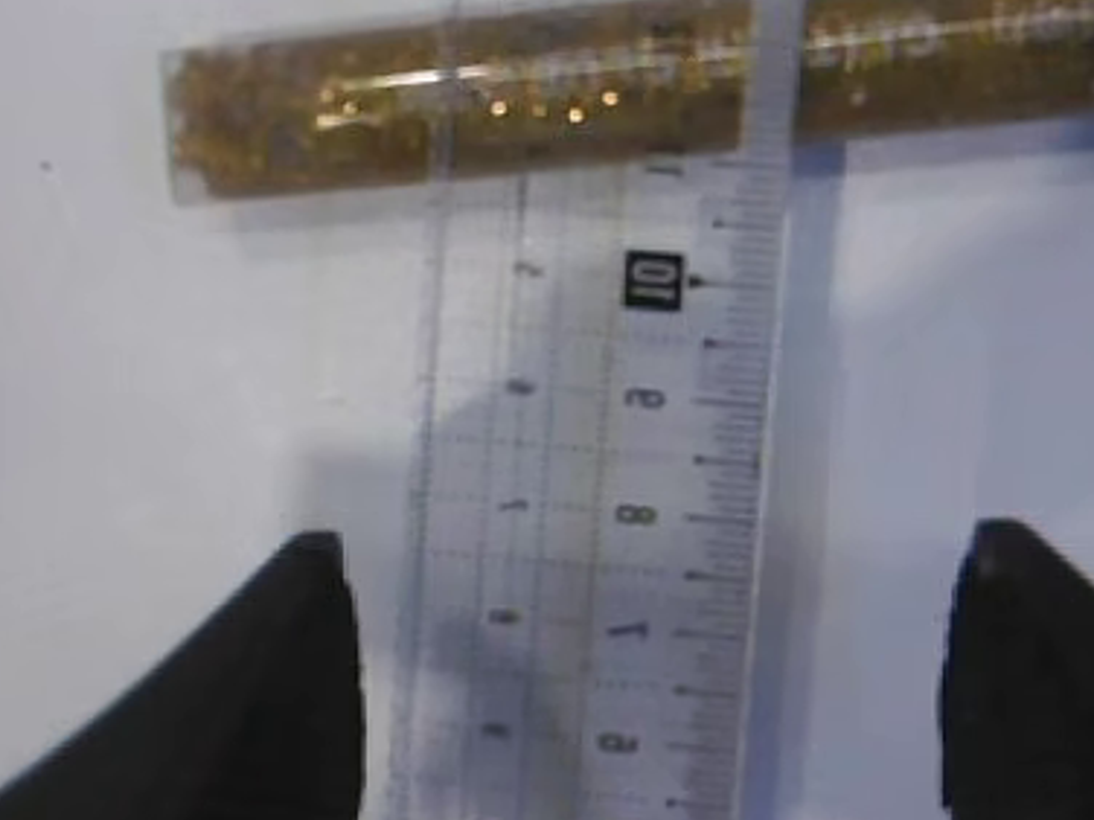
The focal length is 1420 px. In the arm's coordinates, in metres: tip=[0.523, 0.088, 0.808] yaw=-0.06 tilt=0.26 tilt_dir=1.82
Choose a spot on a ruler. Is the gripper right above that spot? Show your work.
Ruler: at (627, 356)
Going straight down, the gripper lands at: (644, 565)
Offset right in the picture ≈ -0.002 m
Offset up in the picture ≈ 0.018 m
Picture right, in the arm's axes = (cos(yaw), sin(yaw)) = (cos(-0.06), sin(-0.06)) = (0.998, -0.060)
Picture up, in the arm's axes = (-sin(yaw), cos(yaw)) = (0.060, 0.998)
Move = offset right × picture right + offset up × picture up = -0.002 × (0.998, -0.060) + 0.018 × (0.060, 0.998) = (-0.001, 0.018) m
Goal = tip + move = (0.523, 0.088) + (-0.001, 0.018) = (0.522, 0.106) m
Length of the move = √((-0.001)² + 0.018²) = 0.018 m
Lined up (within 0.02 m)? 0.018 < 0.02, so yes
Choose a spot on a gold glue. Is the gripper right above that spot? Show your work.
Gold glue: at (740, 62)
Going straight down, the gripper lands at: (644, 565)
Offset right in the picture ≈ 0.007 m
Offset up in the picture ≈ 0.043 m
Picture right, in the arm's axes = (cos(yaw), sin(yaw)) = (cos(-0.06), sin(-0.06)) = (0.998, -0.060)
Picture up, in the arm's axes = (-sin(yaw), cos(yaw)) = (0.060, 0.998)
Move = offset right × picture right + offset up × picture up = 0.007 × (0.998, -0.060) + 0.043 × (0.060, 0.998) = (0.010, 0.042) m
Goal = tip + move = (0.523, 0.088) + (0.010, 0.042) = (0.533, 0.130) m
Length of the move = √(0.010² + 0.042²) = 0.043 m
Lined up (within 0.02 m)? 0.043 ≥ 0.02, so no
